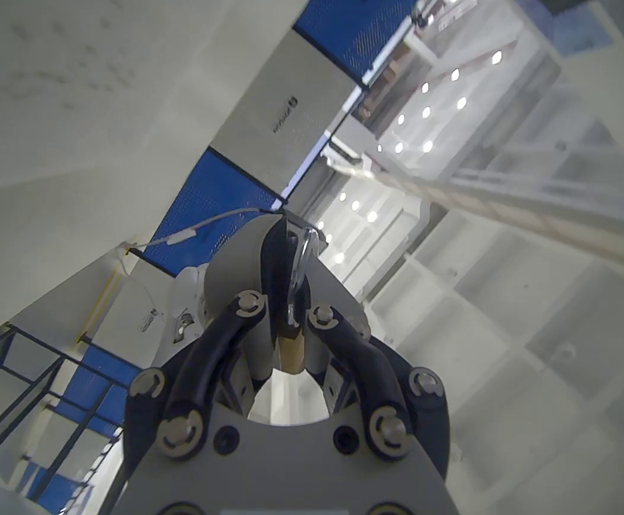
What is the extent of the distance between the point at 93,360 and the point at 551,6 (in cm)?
563.5

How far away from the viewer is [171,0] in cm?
17.4

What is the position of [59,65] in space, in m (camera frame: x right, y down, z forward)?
(-0.138, -0.105, 0.132)

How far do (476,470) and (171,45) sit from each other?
16.368ft

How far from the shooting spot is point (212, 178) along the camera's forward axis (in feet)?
9.221

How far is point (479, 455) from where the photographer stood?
3.671 meters

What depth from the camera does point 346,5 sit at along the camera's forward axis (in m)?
2.326

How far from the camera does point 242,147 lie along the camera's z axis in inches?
104.83

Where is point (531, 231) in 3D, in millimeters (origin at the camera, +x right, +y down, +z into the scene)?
(3096, -362, 4061)

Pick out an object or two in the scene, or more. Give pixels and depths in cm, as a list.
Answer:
- brass lock (293, 354): 12.1 cm

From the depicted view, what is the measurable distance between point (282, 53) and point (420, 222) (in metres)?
4.117

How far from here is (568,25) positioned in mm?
2178

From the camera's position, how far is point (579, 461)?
289.7cm

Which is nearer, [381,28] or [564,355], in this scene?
[381,28]

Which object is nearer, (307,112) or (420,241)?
(307,112)

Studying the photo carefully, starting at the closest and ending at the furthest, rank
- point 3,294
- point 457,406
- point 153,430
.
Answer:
point 153,430 → point 3,294 → point 457,406

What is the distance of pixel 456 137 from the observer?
5186 mm

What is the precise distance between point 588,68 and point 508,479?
14.565 feet
